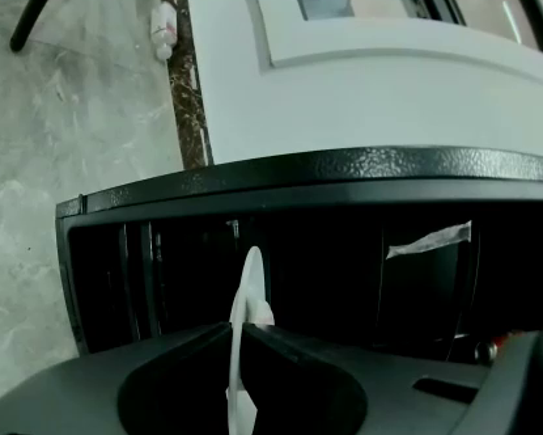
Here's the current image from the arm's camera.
The Euclidean distance from the fridge @ (334, 277) to the spot at pixel (135, 317) measures 34.5cm.
The depth at the spot at pixel (62, 180) is 18.9cm.
Between the spot at pixel (110, 207) and the fridge @ (334, 277), the lens is nearest to the spot at pixel (110, 207).
The vector from the spot at pixel (202, 181) to the spot at pixel (110, 207) has a length of 9.9cm.
The spot at pixel (166, 140) is more remote from the camera than the spot at pixel (135, 317) by 24.7cm.
In camera coordinates, the spot at pixel (202, 181) has a depth of 12.5cm.
Seen from the camera, the spot at pixel (272, 81) lies at a depth of 42.8cm.
The distance from the camera to the spot at pixel (195, 102) is 46.3cm.
